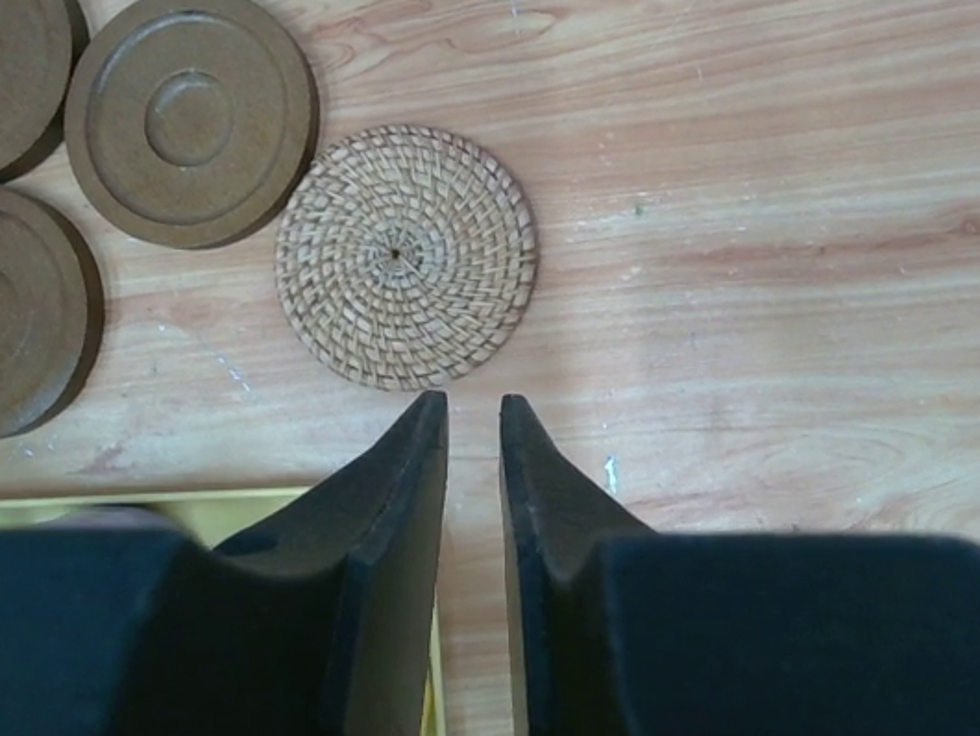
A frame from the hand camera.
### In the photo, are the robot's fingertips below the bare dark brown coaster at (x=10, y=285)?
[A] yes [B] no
A

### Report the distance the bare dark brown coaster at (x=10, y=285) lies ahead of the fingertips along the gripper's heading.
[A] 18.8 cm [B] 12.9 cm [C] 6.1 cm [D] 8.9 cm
B

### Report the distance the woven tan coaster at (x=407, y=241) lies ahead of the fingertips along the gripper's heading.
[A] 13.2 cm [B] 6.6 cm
A

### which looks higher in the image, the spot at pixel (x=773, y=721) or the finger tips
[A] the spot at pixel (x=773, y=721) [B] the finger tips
B

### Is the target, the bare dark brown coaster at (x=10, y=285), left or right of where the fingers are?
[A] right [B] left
B

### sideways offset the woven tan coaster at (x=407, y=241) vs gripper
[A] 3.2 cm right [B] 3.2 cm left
B

